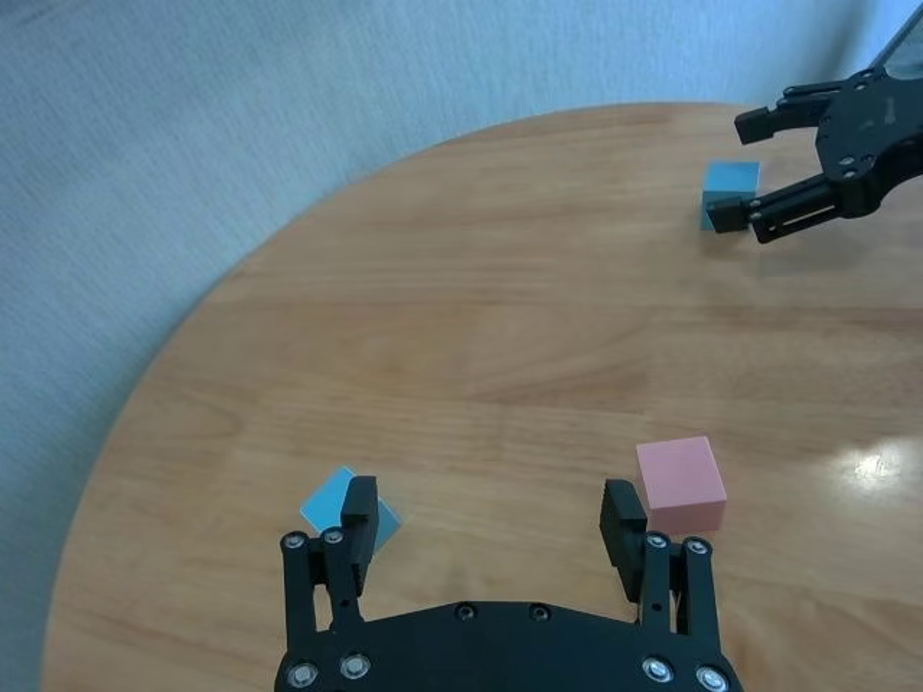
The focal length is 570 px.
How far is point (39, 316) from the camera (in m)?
0.39
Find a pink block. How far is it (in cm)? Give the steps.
Pixel: (684, 489)
Edge pixels: (645, 492), (721, 480)
Apparent span = sqrt((721 - 645)^2 + (492 - 480)^2) = 77 px
True span: about 3.0 cm
Distance = focal length * true span / apparent span = 570 * 3.0 / 77 = 22.2 cm
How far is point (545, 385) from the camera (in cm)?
31.7
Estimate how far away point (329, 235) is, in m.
0.47
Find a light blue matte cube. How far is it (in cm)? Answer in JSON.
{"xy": [729, 179], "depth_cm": 34.0}
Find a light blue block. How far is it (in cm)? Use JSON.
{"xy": [322, 508], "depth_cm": 27.0}
